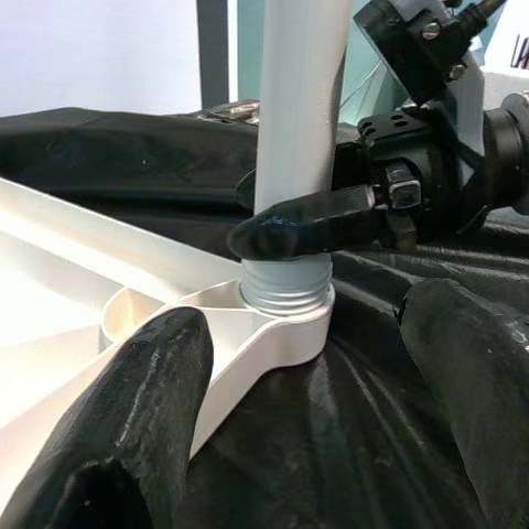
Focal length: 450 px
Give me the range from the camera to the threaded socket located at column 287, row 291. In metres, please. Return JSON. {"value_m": 0.214}
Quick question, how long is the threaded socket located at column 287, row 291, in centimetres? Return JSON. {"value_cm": 4.5}
